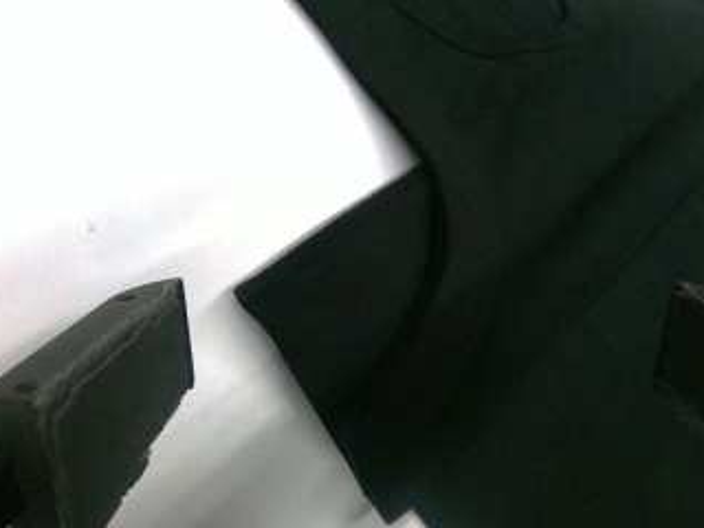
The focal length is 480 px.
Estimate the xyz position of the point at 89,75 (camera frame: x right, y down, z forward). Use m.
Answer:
(-0.083, -0.060, 0.157)

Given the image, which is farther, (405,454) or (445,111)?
(445,111)

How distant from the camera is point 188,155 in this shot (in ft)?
0.505

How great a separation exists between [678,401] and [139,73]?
17.5cm

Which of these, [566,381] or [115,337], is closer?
[115,337]

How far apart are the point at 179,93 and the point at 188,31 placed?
0.093 feet

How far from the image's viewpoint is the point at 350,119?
17.6cm

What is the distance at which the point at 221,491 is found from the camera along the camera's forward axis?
0.120 metres

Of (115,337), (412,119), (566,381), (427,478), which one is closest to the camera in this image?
(115,337)

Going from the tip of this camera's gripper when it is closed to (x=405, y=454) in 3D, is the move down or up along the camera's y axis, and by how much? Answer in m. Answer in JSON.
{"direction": "down", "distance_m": 0.046}

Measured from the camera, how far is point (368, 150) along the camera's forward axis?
0.172 m

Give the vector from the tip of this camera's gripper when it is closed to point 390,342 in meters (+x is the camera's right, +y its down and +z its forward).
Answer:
(-0.005, 0.016, 0.030)

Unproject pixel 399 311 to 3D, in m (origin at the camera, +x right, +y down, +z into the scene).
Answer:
(0.015, 0.015, 0.147)

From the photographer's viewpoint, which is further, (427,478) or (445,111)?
(445,111)

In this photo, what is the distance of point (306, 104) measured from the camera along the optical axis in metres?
0.173

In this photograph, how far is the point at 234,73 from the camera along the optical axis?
0.171m

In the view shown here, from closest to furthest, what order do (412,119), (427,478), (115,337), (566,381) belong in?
(115,337), (427,478), (566,381), (412,119)

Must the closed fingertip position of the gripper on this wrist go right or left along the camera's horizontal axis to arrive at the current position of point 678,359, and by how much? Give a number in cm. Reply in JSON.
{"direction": "right", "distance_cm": 4.1}

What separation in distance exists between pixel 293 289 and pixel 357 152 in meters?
0.059

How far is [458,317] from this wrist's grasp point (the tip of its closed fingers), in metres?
0.043

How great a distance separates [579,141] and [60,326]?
19.5cm

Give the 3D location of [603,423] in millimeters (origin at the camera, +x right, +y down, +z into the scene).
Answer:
(83, 53, 152)

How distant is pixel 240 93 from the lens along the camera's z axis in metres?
0.168

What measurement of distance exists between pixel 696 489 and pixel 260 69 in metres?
0.209

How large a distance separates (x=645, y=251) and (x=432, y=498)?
0.132 m

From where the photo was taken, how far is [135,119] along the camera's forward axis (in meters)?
0.154

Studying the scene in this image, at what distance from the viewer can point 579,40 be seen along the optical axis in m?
0.224
